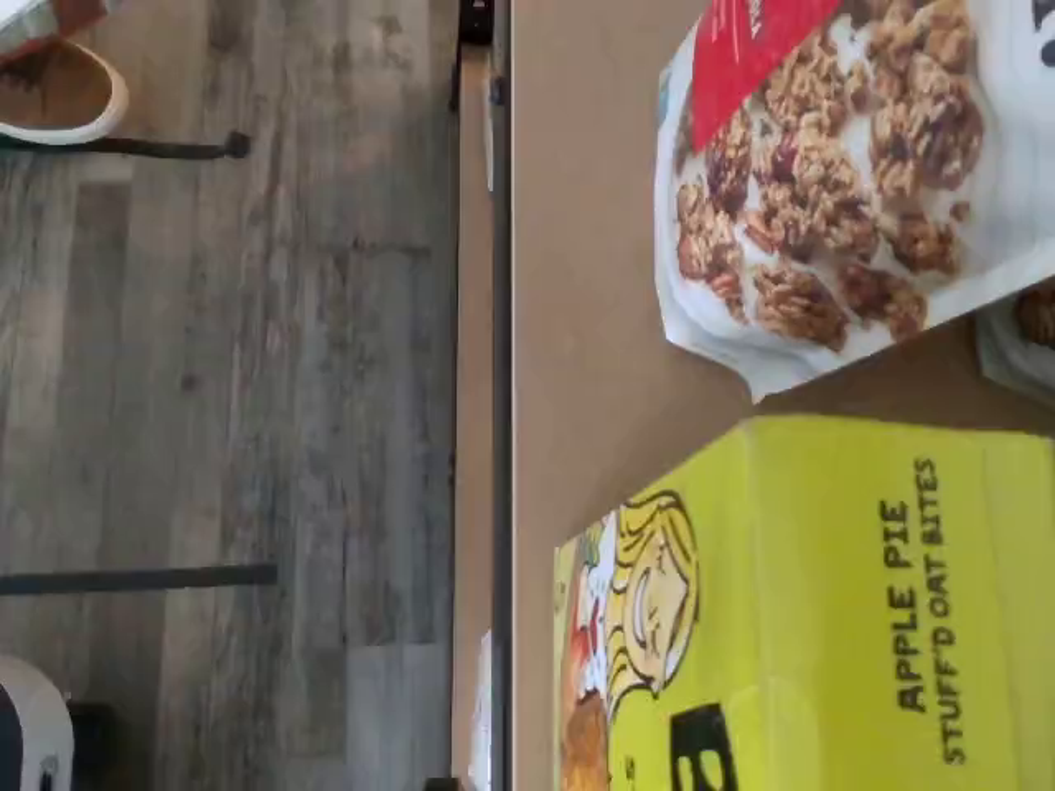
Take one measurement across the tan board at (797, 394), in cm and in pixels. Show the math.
Actual size: about 15.8 cm
Opposite edges: (515, 395), (1015, 394)
Apparent size = sqrt((1015 - 515)^2 + (395 - 394)^2) = 500 px
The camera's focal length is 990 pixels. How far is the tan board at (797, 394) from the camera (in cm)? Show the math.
Distance from the camera = focal length * actual size / apparent size = 990 * 15.8 / 500 = 31.3 cm
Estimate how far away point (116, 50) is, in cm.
111.3
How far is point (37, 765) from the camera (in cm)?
62.9
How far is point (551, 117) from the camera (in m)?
0.33
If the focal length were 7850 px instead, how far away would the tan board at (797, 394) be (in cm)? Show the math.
Distance from the camera = focal length * actual size / apparent size = 7850 * 15.8 / 500 = 248.1 cm
